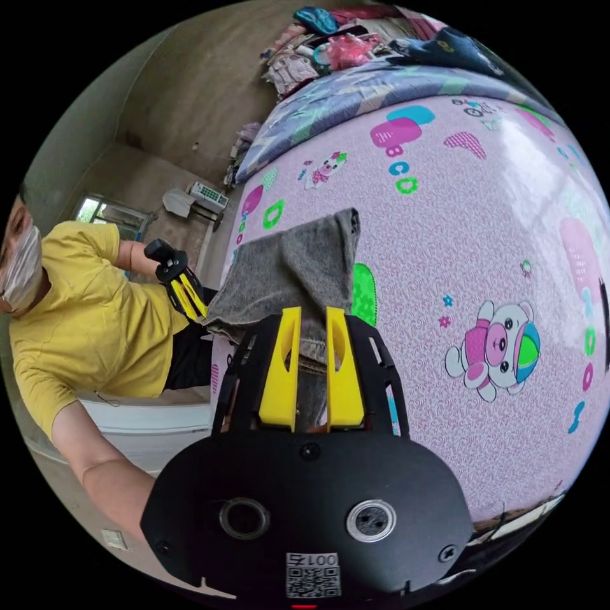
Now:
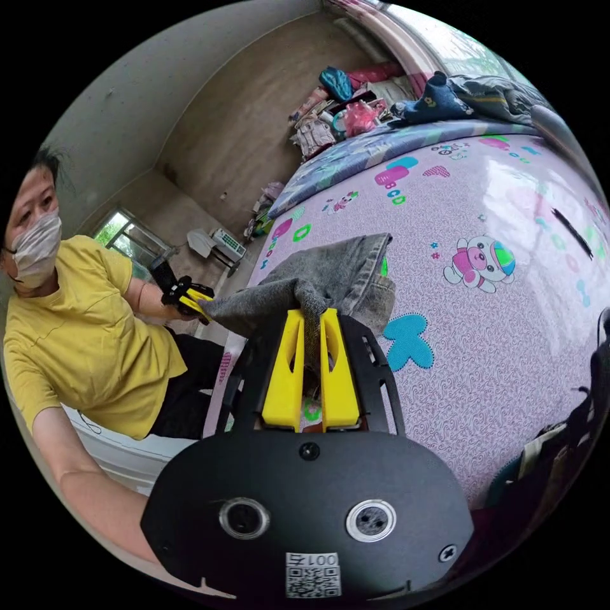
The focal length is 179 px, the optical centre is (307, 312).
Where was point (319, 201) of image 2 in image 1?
[295, 162]
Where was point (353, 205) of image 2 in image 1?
[339, 180]
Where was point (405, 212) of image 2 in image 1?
[414, 214]
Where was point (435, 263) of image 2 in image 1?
[439, 335]
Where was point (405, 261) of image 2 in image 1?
[400, 317]
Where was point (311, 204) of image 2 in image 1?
[284, 164]
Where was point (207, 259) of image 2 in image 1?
[188, 218]
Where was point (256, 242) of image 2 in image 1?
[239, 190]
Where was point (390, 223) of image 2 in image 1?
[389, 231]
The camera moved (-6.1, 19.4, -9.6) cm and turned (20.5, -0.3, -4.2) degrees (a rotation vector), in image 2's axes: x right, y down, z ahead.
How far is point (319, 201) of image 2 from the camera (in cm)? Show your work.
Match in image 1: (295, 162)
Lens distortion: too large to triangulate
Depth by eye ~ 71.3 cm
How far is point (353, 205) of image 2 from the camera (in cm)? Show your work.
Match in image 1: (339, 180)
Lens distortion: too large to triangulate
Depth by eye ~ 52.1 cm
